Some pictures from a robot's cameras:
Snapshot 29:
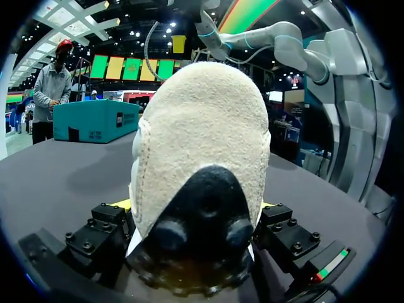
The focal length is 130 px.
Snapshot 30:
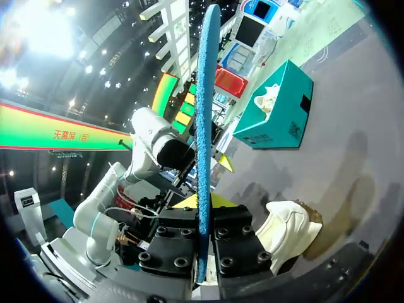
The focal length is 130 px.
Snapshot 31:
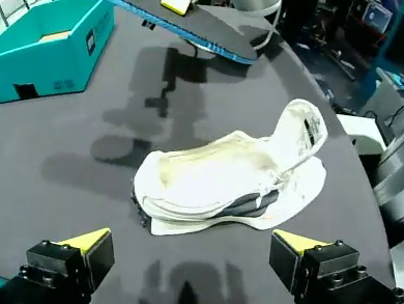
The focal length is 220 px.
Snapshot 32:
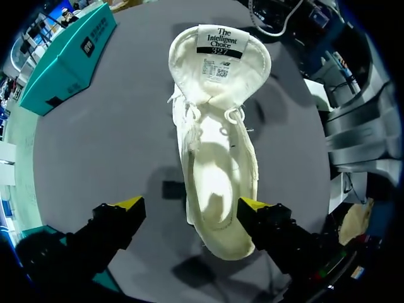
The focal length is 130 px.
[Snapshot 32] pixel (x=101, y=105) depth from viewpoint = 8.9 in
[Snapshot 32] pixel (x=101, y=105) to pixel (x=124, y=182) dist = 6.9 in
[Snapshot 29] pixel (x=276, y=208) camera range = 2.9 in
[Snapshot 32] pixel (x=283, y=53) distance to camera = 10.7 in
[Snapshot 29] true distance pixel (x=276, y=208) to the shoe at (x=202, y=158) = 2.6 in
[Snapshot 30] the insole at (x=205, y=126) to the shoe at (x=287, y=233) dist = 8.3 in
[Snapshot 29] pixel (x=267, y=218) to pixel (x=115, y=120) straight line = 19.3 in
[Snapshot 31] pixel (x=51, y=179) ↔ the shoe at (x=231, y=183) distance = 11.3 in
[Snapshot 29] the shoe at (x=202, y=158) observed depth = 2.1 in
